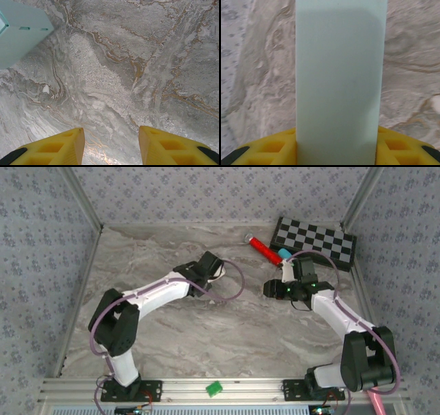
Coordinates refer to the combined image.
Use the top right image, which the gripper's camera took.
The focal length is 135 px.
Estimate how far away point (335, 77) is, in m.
0.06
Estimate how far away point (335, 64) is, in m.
0.06
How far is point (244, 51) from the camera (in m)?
0.37
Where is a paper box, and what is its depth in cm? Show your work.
Pixel: (339, 75)
Edges: (296, 82), (381, 82)
Size in the image = 381 - 296 = 85 px
True size ≈ 4.0 cm
Distance = focal length × true size / size in the image = 135 × 4.0 / 85 = 6.4 cm
